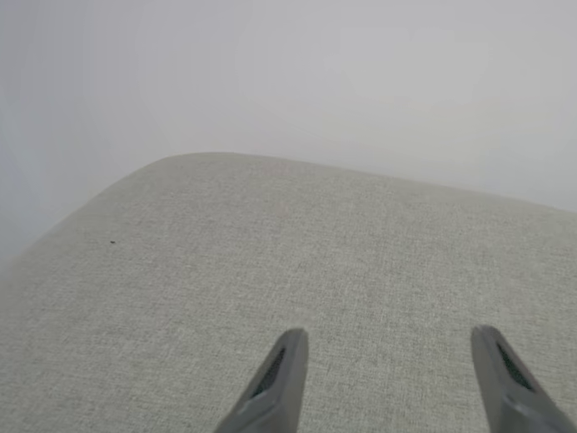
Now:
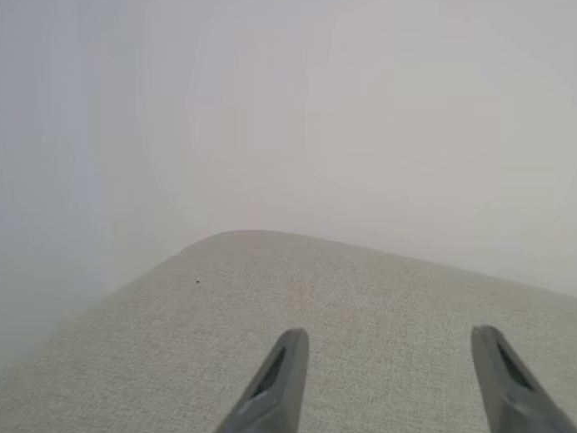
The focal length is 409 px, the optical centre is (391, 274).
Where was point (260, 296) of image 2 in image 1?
[199, 261]
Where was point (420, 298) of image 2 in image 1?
[427, 247]
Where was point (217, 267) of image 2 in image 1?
[144, 216]
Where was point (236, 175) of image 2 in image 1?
[174, 79]
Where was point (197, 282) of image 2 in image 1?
[113, 243]
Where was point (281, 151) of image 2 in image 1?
[228, 40]
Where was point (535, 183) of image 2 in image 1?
[575, 68]
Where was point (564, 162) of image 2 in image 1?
out of view
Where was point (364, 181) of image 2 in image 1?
[344, 76]
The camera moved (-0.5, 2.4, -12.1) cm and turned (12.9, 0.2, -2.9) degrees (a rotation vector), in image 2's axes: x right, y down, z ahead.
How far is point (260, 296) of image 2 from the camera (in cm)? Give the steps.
Match in image 1: (199, 261)
Lens distortion: small
Without the rotation = (199, 261) rotated by (-12.9, -0.2, 2.9) degrees = (193, 344)
Parallax in x = 193 - 260 = -67 px
Pixels from centre = 193 - 391 = -198 px
Depth = (focal length × move right - pixels from centre × move ahead) / parallax = (409 × (-0.5) - (-198) × (-12.1)) / (-67) = (-204.5 - 2395.8) / (-67) = -2600.3 / (-67) = 38.8 cm
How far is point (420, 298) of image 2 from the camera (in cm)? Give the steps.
Match in image 1: (427, 247)
Lens distortion: small
Without the rotation = (427, 247) rotated by (-12.9, -0.2, 2.9) degrees = (425, 341)
Parallax in y = 341 - 298 = 43 px
Pixels from centre = 341 - 274 = 67 px
Depth = (focal length × move down - pixels from centre × move ahead) / parallax = (409 × 2.4 - 67 × (-12.1)) / 43 = (981.6 - (-810.7)) / 43 = 1792.3 / 43 = 41.7 cm
